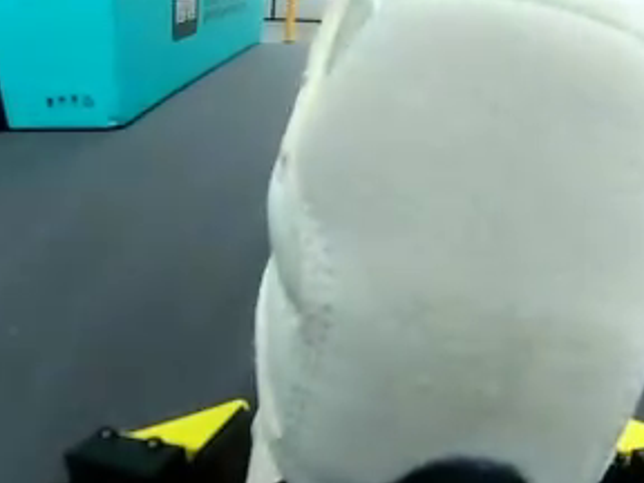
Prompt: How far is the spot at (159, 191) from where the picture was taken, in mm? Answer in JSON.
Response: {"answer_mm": 252}

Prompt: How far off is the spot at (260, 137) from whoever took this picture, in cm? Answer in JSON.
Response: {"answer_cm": 32.2}

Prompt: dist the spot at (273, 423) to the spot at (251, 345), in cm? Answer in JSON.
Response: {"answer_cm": 9.3}

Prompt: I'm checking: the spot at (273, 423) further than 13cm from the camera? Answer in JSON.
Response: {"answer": false}

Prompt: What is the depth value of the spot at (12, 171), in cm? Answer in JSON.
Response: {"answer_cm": 27.8}

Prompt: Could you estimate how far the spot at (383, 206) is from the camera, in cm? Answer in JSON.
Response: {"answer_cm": 5.2}

